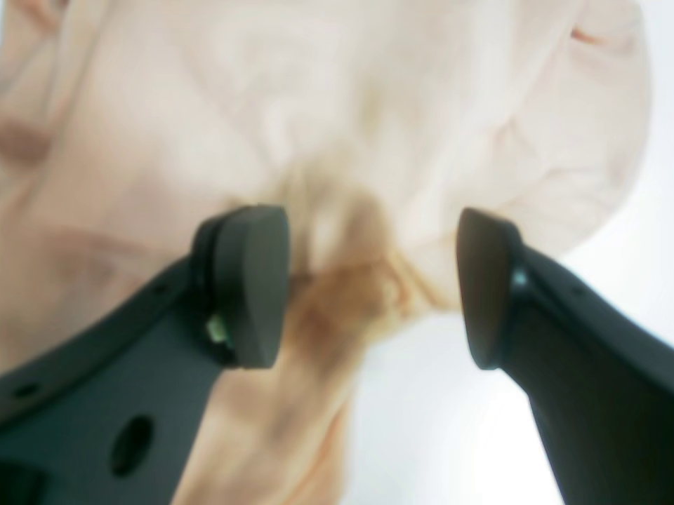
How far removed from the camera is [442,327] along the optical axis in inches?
7.76

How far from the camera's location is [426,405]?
19.3 cm

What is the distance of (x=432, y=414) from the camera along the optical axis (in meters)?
0.19

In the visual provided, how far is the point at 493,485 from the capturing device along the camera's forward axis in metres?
0.19

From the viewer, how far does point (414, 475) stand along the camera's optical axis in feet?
0.62

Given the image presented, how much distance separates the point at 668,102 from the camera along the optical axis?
209mm

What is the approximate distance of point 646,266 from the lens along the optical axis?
7.54 inches

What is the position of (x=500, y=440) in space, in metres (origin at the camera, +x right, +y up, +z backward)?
(0.083, -0.096, -0.188)

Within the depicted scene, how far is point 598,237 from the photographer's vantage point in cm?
19.7

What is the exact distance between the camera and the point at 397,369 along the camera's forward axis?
7.70 inches
